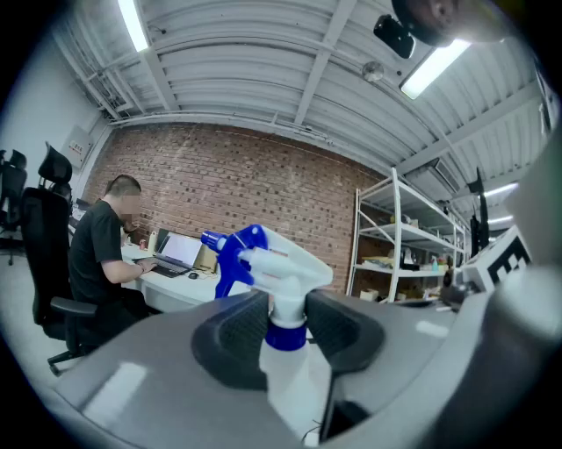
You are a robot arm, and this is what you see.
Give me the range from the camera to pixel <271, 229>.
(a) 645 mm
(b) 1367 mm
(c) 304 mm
(b) 1367 mm
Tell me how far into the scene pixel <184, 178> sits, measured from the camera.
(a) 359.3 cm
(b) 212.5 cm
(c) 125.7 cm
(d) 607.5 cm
(c) 125.7 cm
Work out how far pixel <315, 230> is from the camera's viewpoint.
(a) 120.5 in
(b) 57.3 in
(b) 57.3 in
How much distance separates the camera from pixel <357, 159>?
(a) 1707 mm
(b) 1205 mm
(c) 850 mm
(a) 1707 mm
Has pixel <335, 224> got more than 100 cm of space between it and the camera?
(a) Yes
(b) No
(a) Yes
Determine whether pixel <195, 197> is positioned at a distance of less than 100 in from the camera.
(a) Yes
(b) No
(a) Yes
